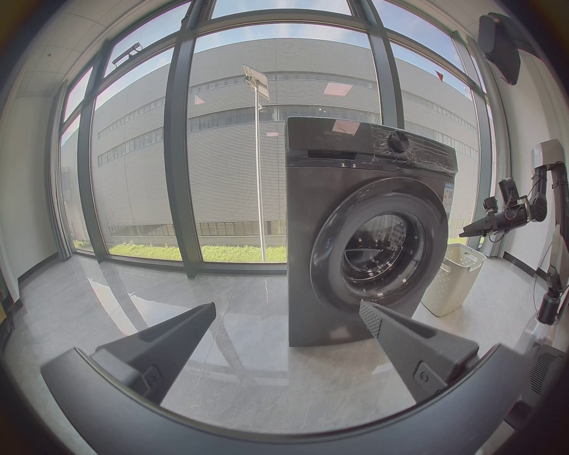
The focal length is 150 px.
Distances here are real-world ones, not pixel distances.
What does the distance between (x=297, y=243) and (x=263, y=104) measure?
0.941m

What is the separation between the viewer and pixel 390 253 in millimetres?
513

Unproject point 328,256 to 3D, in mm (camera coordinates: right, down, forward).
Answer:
(113, 77, 382)

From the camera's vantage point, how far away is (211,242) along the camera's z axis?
3.704 ft

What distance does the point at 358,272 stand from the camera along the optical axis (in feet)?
1.754

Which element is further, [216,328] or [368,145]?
[216,328]

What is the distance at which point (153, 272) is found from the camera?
107.3 cm

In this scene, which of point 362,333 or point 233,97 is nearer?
point 362,333

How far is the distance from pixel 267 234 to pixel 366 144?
878 millimetres

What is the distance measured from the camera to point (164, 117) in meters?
0.707

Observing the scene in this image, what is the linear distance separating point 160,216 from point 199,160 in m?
0.569

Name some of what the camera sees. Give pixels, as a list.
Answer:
- machine (367, 236)
- basket (454, 286)

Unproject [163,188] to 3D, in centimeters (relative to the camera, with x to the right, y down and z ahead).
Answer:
(-92.5, -29.6, 98.1)

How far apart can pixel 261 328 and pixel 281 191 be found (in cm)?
81.1

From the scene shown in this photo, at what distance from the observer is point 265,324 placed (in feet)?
2.280

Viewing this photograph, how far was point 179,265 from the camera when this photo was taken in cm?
112.6

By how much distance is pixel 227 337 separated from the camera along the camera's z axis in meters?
0.611

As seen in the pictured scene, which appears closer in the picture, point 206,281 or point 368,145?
point 368,145
